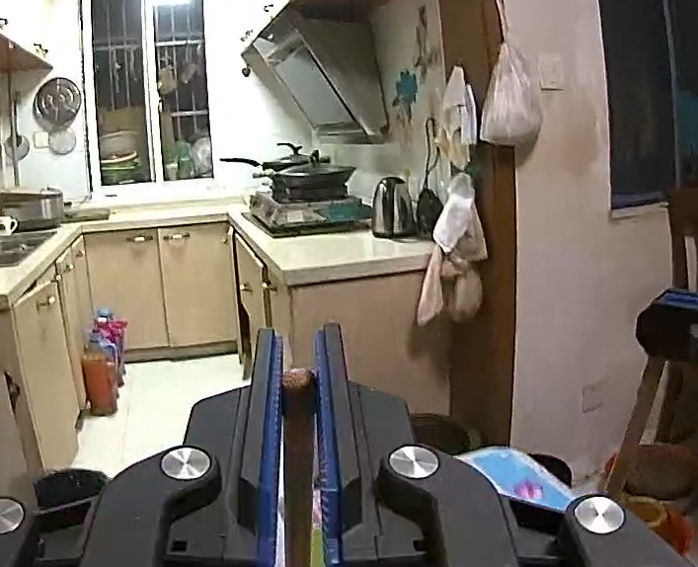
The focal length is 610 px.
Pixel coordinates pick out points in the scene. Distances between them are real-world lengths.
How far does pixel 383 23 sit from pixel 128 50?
182.7cm

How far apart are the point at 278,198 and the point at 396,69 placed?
730 mm

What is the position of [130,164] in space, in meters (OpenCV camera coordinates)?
(-1.295, -0.687, 3.408)

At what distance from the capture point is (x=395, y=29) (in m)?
2.09

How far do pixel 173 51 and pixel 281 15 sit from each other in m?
1.45

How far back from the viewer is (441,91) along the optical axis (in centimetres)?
181.6

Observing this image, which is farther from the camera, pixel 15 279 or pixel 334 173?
pixel 334 173

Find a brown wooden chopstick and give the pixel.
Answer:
[296, 547]

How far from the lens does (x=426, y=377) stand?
6.387 feet

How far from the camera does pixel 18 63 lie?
2.64 meters

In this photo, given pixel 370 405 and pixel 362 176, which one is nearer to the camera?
pixel 370 405

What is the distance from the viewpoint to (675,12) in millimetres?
1778

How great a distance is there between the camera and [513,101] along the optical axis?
4.766ft

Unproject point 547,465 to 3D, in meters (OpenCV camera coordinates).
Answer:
(0.573, 0.538, 1.649)

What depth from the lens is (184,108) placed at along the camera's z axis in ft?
11.33

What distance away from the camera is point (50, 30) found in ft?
9.44

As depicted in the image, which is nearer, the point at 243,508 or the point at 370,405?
the point at 243,508

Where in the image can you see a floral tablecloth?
[512,483]

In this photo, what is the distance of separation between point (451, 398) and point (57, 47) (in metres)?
2.80
